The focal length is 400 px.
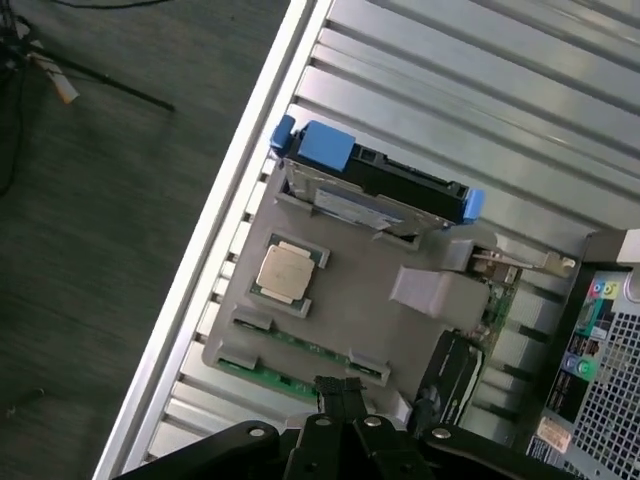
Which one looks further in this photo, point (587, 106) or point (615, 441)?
point (587, 106)

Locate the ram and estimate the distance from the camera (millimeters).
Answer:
[274,378], 342 millimeters

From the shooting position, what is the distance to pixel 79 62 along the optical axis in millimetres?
1212

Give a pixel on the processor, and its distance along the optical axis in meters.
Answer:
[287,273], 0.344 meters

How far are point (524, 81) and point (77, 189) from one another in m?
1.239

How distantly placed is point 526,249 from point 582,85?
6.68 inches

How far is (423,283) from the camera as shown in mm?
271

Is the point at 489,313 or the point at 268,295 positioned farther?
the point at 268,295

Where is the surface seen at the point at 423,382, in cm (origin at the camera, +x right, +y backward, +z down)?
(8.8, -33.1, 11.6)

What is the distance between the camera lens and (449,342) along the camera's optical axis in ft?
1.041

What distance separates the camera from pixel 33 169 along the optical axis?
1.189 meters

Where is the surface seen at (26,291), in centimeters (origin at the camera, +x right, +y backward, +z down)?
(-88.2, -117.3, 14.1)

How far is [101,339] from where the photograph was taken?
1173 mm

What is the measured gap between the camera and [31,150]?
1191 mm

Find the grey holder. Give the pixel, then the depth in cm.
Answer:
[371, 311], 35.9 cm

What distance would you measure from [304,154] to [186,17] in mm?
1283

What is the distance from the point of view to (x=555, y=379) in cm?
35.0

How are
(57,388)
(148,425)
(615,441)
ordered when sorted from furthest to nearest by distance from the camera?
(57,388), (148,425), (615,441)

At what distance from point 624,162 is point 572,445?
0.266 metres

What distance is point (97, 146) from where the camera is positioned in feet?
3.928
